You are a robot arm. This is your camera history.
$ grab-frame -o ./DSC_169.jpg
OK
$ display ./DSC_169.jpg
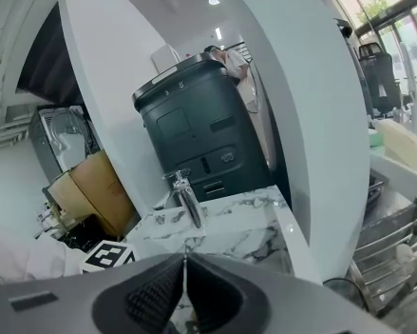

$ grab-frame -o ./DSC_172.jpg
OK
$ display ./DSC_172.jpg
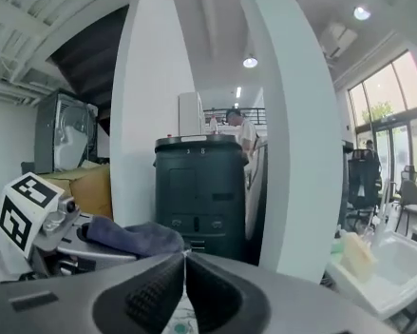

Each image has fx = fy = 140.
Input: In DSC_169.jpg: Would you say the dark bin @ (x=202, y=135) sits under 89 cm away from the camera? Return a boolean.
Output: true
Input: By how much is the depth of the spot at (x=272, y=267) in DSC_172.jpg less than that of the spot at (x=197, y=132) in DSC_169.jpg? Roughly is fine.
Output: 21 cm
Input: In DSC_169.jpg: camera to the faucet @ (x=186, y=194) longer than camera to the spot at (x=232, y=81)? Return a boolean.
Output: false
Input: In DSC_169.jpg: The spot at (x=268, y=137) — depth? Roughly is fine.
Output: 101 cm
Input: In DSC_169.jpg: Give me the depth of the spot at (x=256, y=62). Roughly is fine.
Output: 46 cm
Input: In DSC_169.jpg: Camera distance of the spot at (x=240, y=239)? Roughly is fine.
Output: 32 cm
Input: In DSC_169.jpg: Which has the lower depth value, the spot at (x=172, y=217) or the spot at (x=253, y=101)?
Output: the spot at (x=172, y=217)
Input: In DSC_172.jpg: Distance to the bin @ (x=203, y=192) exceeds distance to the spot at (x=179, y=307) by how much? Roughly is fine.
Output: 42 cm
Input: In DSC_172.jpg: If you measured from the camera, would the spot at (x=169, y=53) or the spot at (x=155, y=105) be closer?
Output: the spot at (x=155, y=105)
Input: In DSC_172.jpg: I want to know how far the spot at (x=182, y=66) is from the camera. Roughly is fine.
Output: 199 cm
